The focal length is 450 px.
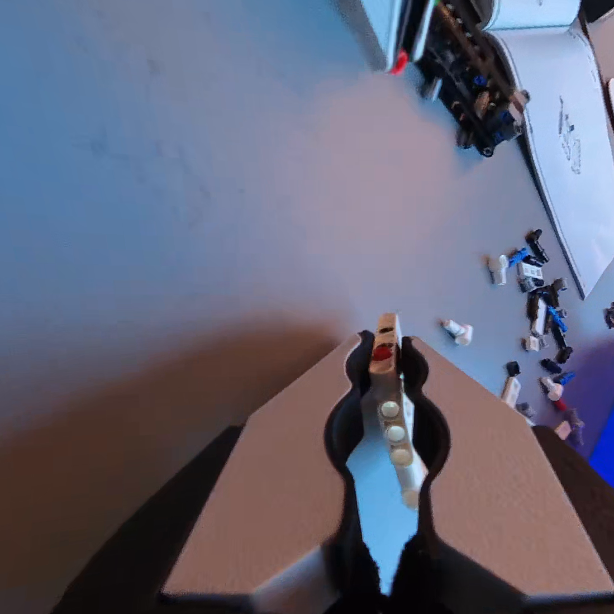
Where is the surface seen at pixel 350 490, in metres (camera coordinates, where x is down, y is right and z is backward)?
(0.033, 0.007, -0.075)

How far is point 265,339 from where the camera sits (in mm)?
158

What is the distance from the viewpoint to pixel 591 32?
0.475m

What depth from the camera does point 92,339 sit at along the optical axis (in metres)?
0.130

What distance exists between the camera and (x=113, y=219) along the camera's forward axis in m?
0.144

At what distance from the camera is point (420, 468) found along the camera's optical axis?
131 mm

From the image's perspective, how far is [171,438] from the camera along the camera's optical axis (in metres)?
0.132

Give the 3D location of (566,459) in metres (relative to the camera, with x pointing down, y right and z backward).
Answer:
(0.029, 0.049, -0.075)

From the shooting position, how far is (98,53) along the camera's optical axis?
0.158 meters

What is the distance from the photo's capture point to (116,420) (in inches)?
4.96

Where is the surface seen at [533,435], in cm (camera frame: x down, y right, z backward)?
(2.6, 4.6, -8.2)

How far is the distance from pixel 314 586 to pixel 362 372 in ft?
0.215

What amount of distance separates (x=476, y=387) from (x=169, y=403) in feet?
0.282

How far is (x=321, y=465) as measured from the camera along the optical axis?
0.082 m
